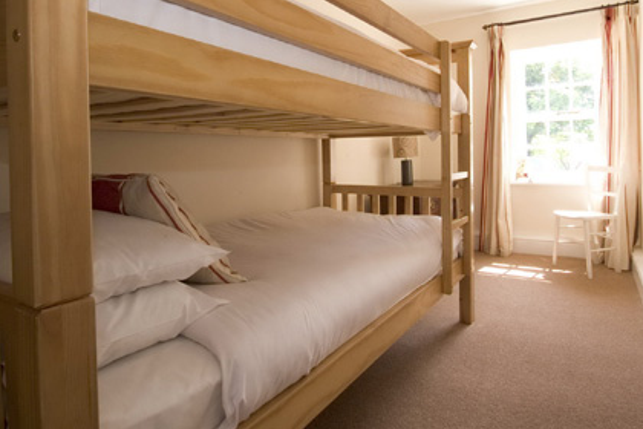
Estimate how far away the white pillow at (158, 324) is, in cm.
76.1
